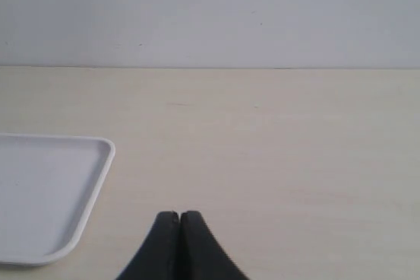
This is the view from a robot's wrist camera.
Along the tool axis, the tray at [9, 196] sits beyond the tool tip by 248 mm.
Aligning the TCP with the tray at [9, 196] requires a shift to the left.
